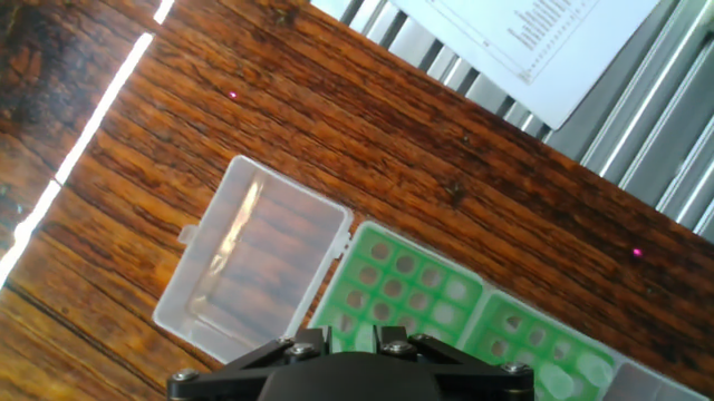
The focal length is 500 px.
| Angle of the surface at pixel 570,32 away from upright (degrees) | 88° |
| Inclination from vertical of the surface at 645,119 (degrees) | 89° |
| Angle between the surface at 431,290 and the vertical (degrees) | 86° |
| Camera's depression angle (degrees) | 88° |
